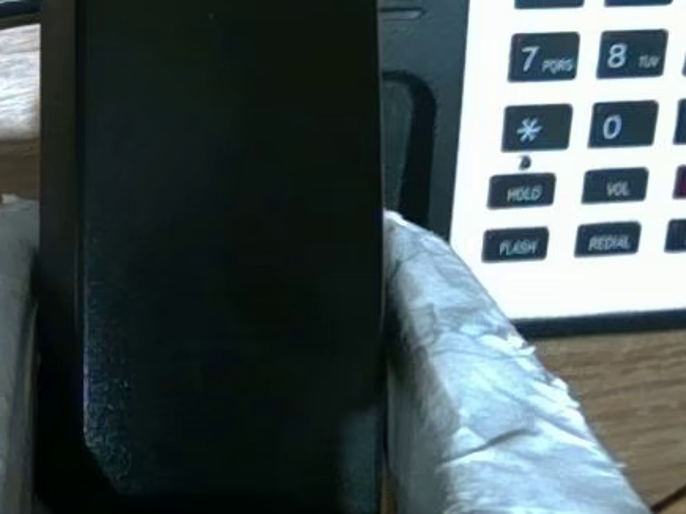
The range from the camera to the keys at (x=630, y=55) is 23.3 cm.
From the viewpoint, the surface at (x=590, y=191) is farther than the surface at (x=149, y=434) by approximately 15.1 cm.
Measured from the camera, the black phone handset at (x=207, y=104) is 9.4 cm away.
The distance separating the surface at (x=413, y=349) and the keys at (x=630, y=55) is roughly 15.7 cm.
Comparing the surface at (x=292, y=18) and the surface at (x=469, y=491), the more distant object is the surface at (x=292, y=18).
